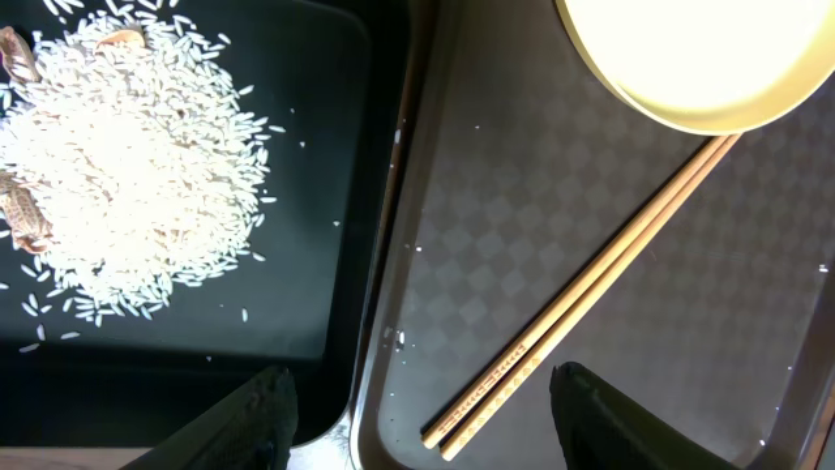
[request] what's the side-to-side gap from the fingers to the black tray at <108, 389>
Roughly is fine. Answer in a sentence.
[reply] The sideways correction needed to align the end effector with the black tray at <108, 389> is 13 centimeters left.
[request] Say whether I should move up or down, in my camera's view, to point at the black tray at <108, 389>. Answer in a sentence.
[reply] To point right at the black tray at <108, 389>, the image-frame shift for the gripper is down.
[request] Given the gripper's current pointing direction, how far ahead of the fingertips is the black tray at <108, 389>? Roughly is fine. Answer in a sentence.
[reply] The approach-axis offset between the TCP and the black tray at <108, 389> is 6 centimeters.
